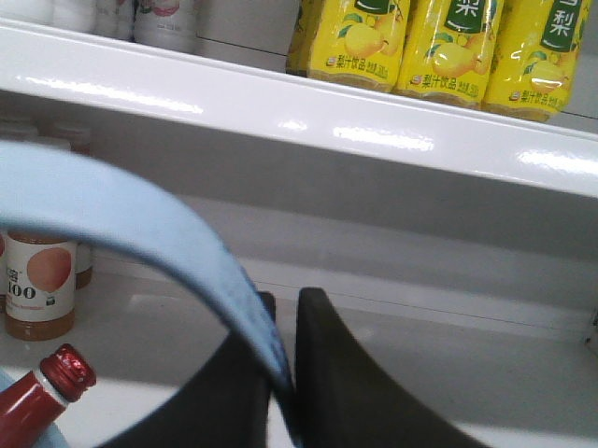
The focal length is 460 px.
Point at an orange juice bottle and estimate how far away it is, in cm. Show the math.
Location: (540, 35)
Opposite edges: (497, 46), (576, 63)
Apparent span = √((576 − 497)² + (63 − 46)²) = 81 px
Real span ≈ 5.6 cm
Depth = focal length × real span ÷ apparent span = 460 × 5.6 ÷ 81 = 31.8 cm
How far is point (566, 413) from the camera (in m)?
0.530
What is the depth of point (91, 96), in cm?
22.2
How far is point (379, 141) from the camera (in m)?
0.237
